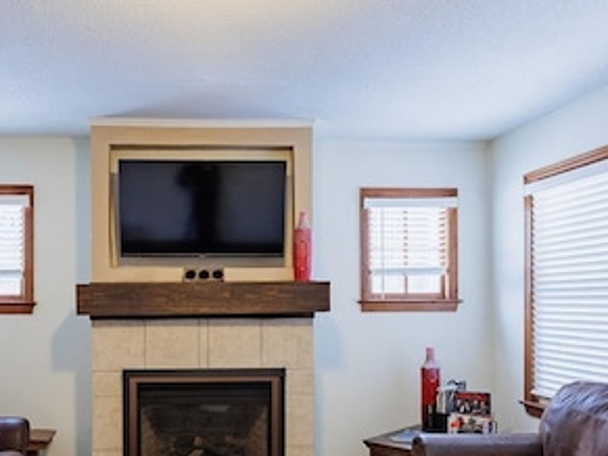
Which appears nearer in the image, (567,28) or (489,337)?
(567,28)

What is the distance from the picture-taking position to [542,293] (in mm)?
4151

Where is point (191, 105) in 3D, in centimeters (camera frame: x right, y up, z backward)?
(-69, 71, -368)

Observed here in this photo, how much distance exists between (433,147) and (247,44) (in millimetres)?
2255

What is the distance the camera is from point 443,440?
3003 mm

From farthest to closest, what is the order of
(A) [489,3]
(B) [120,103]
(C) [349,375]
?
(C) [349,375], (B) [120,103], (A) [489,3]

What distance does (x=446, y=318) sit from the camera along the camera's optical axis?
460 centimetres

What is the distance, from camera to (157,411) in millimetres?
3704

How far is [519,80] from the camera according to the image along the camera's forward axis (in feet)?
11.6

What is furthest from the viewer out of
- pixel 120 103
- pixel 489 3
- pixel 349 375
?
pixel 349 375

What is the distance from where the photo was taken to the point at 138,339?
12.1 ft

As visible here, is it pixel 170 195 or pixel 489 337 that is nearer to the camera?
pixel 170 195

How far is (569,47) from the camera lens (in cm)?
312

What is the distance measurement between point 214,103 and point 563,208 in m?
2.17

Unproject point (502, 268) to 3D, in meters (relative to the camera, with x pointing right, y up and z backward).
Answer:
(1.37, -0.31, -4.59)

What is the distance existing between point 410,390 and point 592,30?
8.37 ft

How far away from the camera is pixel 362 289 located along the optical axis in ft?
14.8

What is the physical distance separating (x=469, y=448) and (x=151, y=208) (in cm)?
228

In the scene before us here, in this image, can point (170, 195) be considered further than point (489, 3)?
Yes

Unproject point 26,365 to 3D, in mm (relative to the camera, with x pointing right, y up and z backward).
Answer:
(-1949, -953, -3967)

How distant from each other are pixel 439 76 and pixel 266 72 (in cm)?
89

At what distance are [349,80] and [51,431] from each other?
9.44ft

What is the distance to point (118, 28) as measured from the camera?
2599 mm
